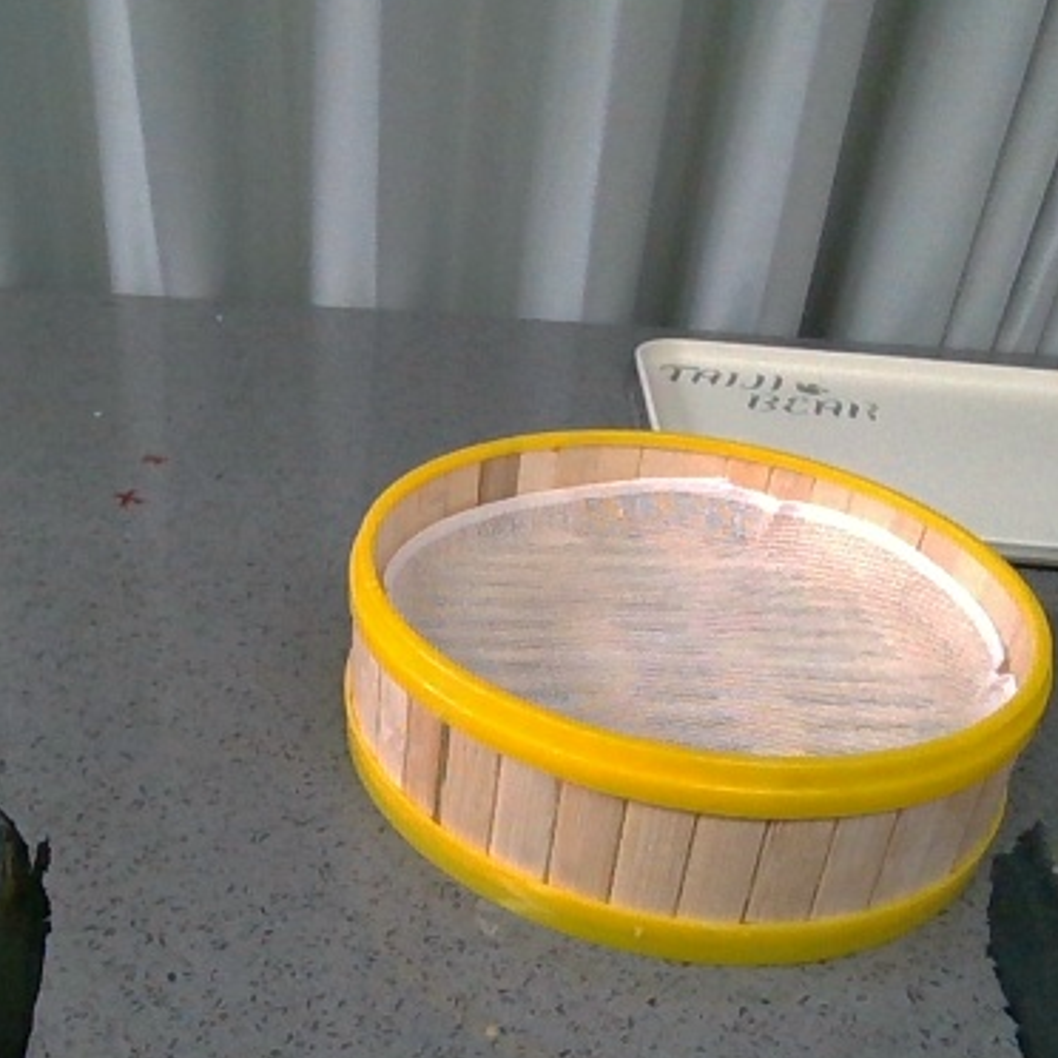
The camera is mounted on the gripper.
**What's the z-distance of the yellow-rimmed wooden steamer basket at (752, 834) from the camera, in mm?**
Seen from the camera, the yellow-rimmed wooden steamer basket at (752, 834) lies at a depth of 277 millimetres.

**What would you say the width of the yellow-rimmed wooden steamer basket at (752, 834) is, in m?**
The span of the yellow-rimmed wooden steamer basket at (752, 834) from edge to edge is 0.181 metres.

